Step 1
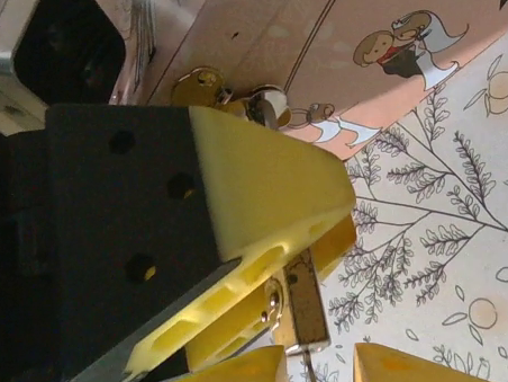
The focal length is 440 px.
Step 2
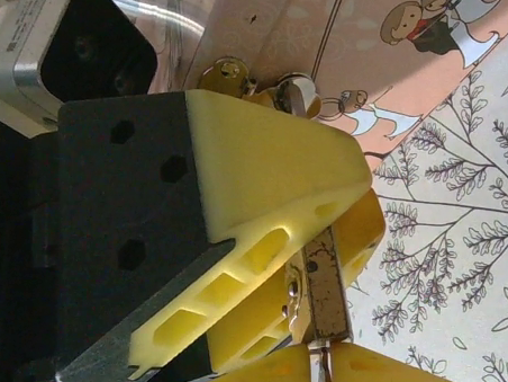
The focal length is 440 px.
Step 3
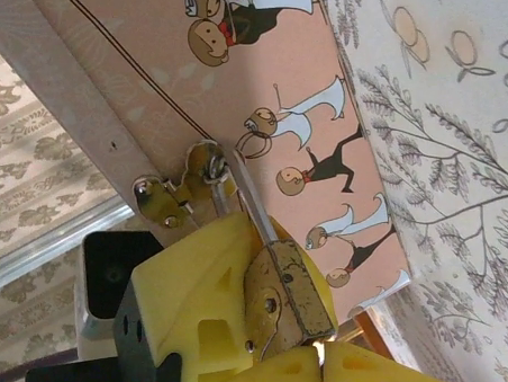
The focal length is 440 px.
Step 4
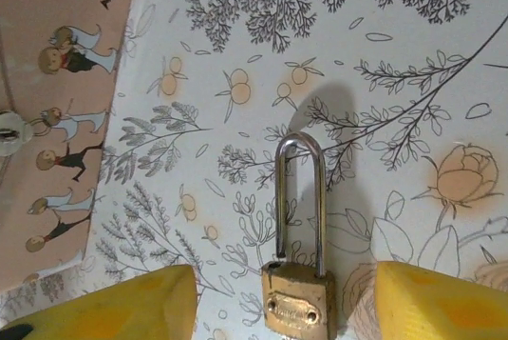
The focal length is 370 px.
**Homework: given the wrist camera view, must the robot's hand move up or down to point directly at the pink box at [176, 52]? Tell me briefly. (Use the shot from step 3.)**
Up, in the camera frame.

